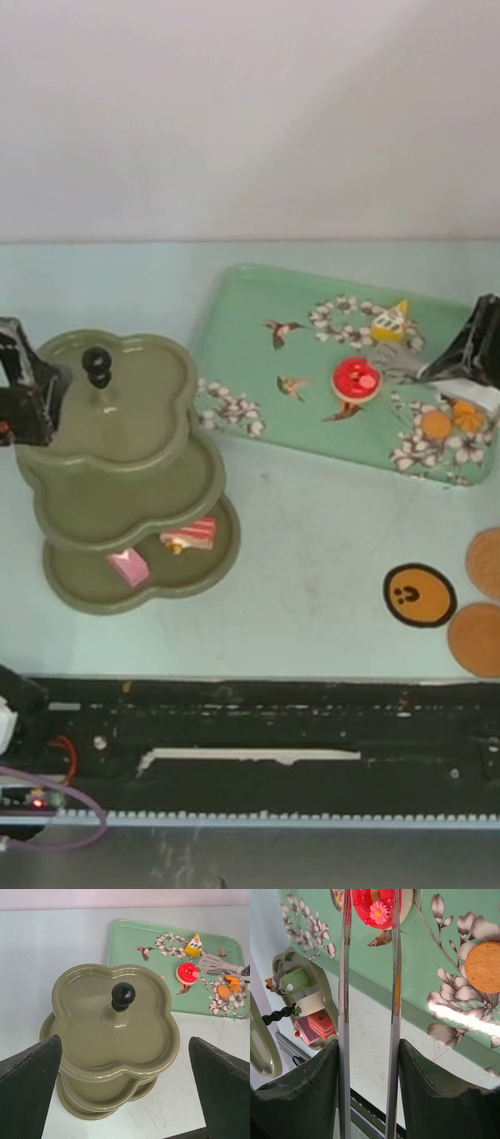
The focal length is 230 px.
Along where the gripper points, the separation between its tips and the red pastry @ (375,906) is 132 mm.
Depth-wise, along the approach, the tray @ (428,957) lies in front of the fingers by 113 mm.
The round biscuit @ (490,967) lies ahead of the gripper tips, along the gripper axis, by 67 mm.
